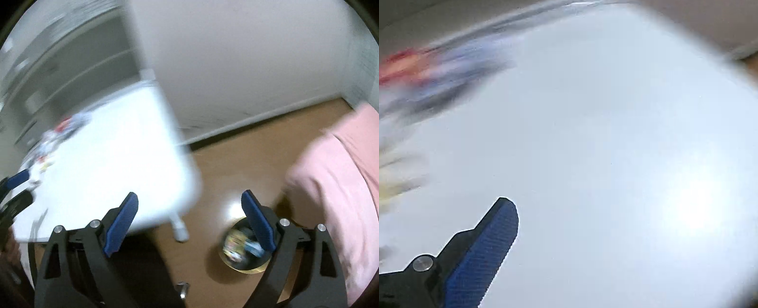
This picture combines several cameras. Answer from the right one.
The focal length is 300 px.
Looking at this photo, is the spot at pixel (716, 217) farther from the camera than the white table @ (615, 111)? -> No.
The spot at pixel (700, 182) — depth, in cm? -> 21.8cm.
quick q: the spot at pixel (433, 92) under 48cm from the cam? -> Yes.
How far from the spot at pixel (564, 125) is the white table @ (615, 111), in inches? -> 1.9in.
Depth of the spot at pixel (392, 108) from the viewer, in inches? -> 11.8in.
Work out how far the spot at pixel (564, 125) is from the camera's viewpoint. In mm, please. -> 267mm.
